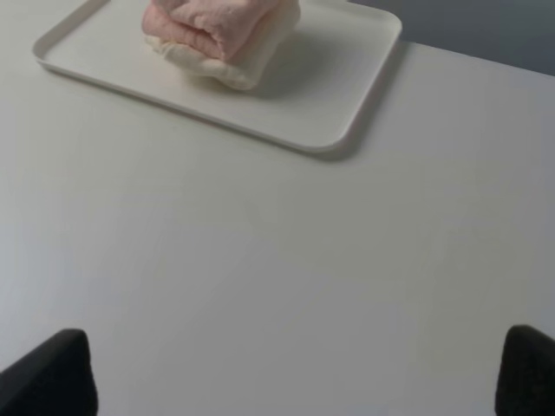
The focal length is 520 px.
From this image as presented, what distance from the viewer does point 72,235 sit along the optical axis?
0.409 m

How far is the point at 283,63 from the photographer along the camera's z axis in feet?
1.793

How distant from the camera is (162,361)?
349 mm

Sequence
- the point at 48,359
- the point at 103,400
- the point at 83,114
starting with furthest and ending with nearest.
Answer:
the point at 83,114 → the point at 103,400 → the point at 48,359

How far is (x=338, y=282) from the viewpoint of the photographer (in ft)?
1.282

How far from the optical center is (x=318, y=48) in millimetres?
560

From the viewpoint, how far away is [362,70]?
537mm

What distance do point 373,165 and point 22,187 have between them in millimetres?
296

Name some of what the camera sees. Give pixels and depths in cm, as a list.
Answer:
- tray (339,78): 53.2 cm
- stacked pink towel (217,18): 44.8 cm

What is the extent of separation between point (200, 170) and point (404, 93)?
0.708ft

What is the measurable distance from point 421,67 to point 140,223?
322mm

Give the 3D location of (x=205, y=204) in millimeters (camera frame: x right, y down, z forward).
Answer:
(-59, -7, 431)

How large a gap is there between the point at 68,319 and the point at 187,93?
253mm

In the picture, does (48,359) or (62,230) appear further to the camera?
(62,230)

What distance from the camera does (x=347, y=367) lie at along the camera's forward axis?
0.351m

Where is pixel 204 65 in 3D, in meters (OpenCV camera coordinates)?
(-0.067, -0.133, 0.477)

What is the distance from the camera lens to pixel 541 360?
3.95 inches

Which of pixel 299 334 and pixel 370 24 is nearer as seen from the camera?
pixel 299 334
